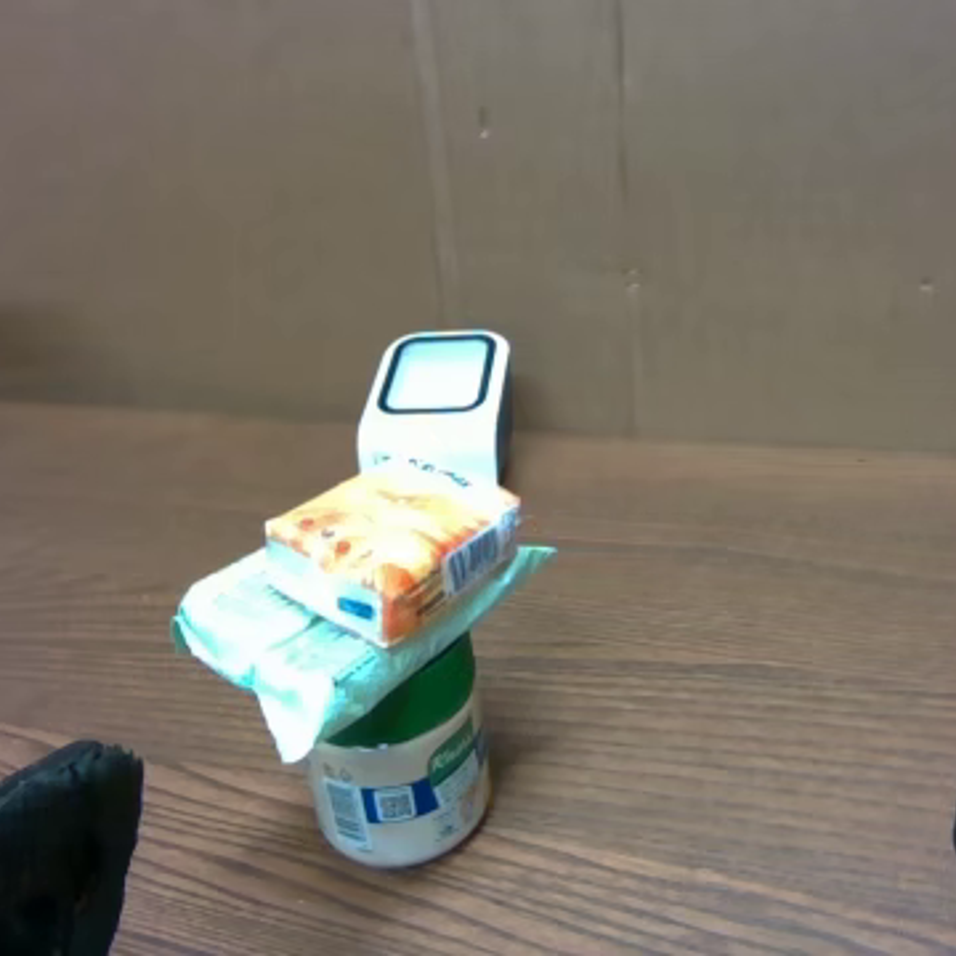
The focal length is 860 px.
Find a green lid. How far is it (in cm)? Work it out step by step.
Position in the image: (431, 694)
Opposite edges: (363, 748), (474, 662)
Size in the image = √((474 - 363)² + (748 - 662)²) = 140 px
Real size ≈ 4.7 cm
Distance from the camera = focal length · real size / size in the image = 860 · 4.7 / 140 = 28.9 cm
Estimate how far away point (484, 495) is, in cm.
30.4
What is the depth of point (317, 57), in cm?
61.7
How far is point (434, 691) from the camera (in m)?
0.289
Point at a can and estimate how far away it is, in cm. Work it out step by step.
Position in the image: (402, 784)
Opposite edges: (327, 839), (480, 725)
Size in the image = √((480 - 327)² + (839 - 725)²) = 191 px
Real size ≈ 6.9 cm
Distance from the camera = focal length · real size / size in the image = 860 · 6.9 / 191 = 31.1 cm
